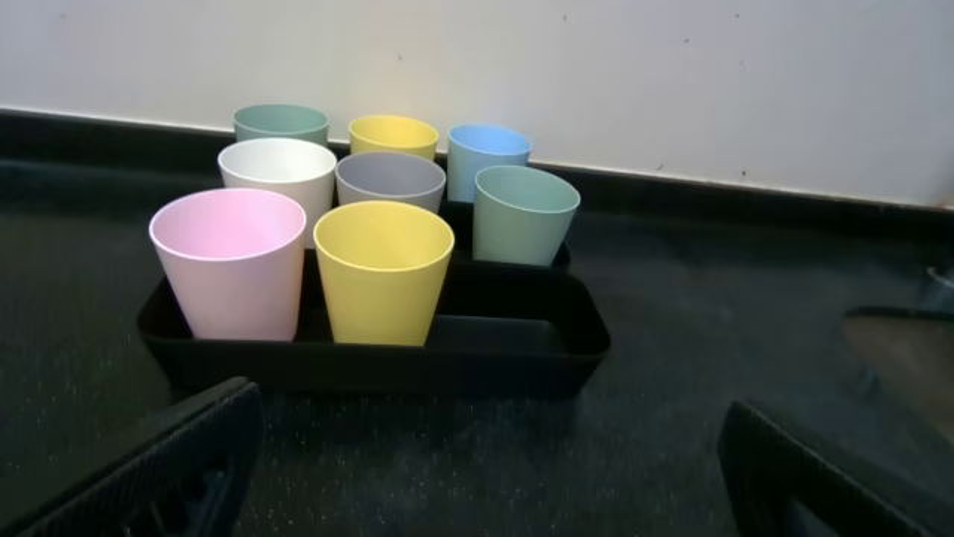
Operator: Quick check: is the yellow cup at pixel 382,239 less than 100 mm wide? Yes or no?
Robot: Yes.
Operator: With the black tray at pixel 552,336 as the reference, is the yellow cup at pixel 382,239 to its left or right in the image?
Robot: Left.
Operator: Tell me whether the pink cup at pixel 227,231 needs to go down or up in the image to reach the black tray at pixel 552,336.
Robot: Down.
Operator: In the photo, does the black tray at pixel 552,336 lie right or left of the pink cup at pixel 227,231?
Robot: Right.
